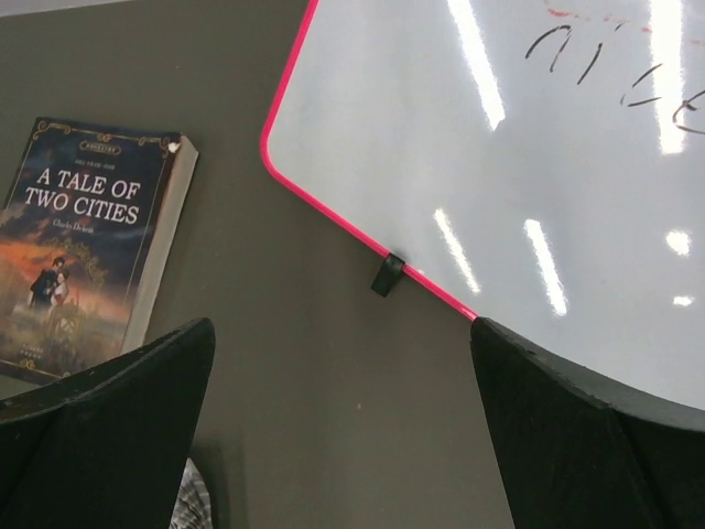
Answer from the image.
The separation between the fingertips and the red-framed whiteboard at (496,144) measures 6.3 inches.
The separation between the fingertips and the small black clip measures 5.7 inches.
